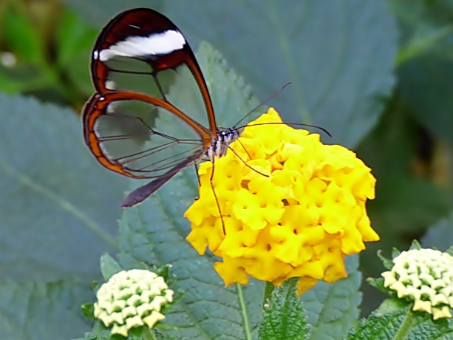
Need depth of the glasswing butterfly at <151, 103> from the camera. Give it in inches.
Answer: 8.1 inches
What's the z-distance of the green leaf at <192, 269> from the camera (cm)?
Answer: 20.0 centimeters
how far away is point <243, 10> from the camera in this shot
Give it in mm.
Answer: 271 millimeters
